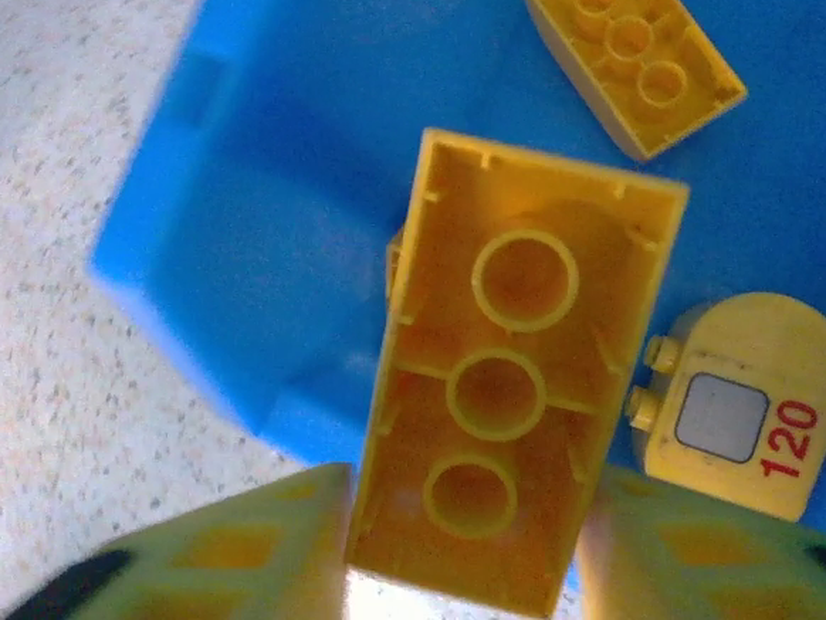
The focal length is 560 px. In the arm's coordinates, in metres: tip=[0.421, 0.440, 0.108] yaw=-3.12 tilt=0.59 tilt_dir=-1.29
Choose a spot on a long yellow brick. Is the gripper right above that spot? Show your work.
Long yellow brick: at (518, 365)
Spot straight below the gripper: (464, 491)
Gap right in the picture ≈ 0.010 m
Gap up in the picture ≈ 0.021 m
Picture right, in the arm's axes = (cos(yaw), sin(yaw)) = (cos(-3.12), sin(-3.12)) = (-1.000, -0.022)
Picture up, in the arm's axes = (-sin(yaw), cos(yaw)) = (0.022, -1.000)
Move = gap right · picture right + gap up · picture up = 0.010 · (-1.000, -0.022) + 0.021 · (0.022, -1.000) = (-0.010, -0.021) m
Target = tip + move = (0.421, 0.440) + (-0.010, -0.021) = (0.411, 0.419) m
Length of the move = √((-0.010)² + (-0.021)²) = 0.023 m
Lined up (within 0.02 m)? 0.023 ≥ 0.02, so no
